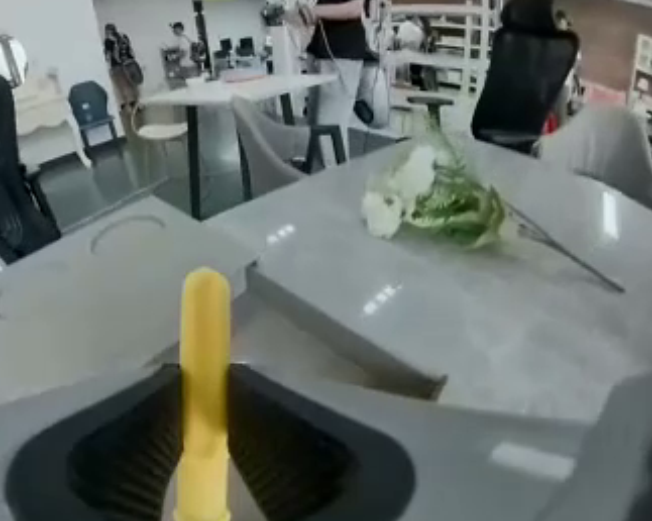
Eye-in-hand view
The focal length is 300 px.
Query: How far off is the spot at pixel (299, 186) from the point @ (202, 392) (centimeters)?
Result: about 39.6 cm
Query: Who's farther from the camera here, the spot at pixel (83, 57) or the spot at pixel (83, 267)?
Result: the spot at pixel (83, 57)
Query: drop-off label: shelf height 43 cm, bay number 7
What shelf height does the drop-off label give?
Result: The label gives a shelf height of 43 cm.
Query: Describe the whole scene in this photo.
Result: The view looks over shiny grey tabletops in a large indoor room, with a dark gripper and a yellow stick-like object in the foreground. Several chairs stand around the tables, including a black one with a headrest. In the background there are white shelves, another table and a person who is partly out of view.
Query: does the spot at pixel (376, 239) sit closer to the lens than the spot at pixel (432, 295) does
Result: no
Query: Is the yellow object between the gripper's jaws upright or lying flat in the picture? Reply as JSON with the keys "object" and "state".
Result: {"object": "yellow object", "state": "upright"}
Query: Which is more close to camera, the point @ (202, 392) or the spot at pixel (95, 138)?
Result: the point @ (202, 392)
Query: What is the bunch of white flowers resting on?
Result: The white flowers are lying on a shiny grey tabletop.
